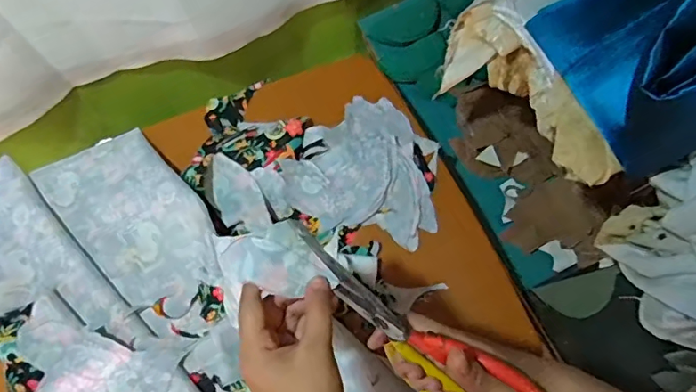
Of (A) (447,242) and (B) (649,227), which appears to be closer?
(B) (649,227)

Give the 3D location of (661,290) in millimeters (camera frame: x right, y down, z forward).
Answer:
(278, 84, 443)

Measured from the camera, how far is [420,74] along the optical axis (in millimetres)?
781

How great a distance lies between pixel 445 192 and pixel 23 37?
1.969 ft

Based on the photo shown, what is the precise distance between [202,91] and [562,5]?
0.653 m

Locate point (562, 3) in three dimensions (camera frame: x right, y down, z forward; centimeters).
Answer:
(19.7, -17.6, 45.8)

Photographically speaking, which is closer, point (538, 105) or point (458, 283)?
point (538, 105)

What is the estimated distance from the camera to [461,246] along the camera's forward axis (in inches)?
23.63

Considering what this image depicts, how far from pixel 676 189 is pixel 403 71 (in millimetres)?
460

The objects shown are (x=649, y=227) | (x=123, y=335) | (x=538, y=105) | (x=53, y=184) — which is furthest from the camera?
(x=53, y=184)

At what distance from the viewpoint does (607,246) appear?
48.6 cm

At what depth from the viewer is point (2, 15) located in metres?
0.637

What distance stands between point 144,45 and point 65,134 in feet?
0.813

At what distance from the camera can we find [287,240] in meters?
0.353

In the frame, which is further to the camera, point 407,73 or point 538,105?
point 407,73

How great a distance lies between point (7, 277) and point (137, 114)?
0.394m

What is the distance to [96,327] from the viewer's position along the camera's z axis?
55.7 cm

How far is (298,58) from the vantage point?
94.1 cm

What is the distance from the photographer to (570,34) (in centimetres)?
45.3

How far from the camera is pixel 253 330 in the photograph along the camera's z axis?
0.325 m

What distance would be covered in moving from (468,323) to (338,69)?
37.5 centimetres

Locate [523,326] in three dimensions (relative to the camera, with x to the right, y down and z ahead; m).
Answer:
(0.194, 0.144, 0.553)

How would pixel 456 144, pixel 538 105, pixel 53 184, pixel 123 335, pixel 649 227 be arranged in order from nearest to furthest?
pixel 649 227, pixel 538 105, pixel 123 335, pixel 53 184, pixel 456 144
